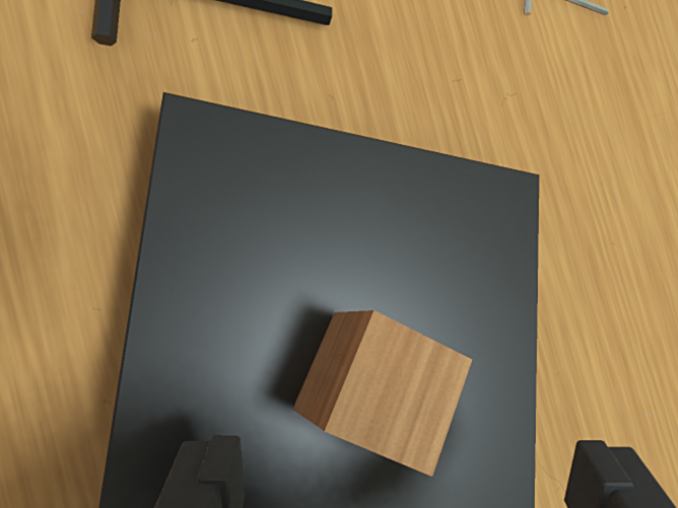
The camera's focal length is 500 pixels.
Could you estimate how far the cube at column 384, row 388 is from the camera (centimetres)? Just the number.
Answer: 13.9
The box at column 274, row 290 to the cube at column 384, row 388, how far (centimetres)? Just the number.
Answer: 5.1
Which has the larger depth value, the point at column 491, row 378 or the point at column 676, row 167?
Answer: point at column 676, row 167
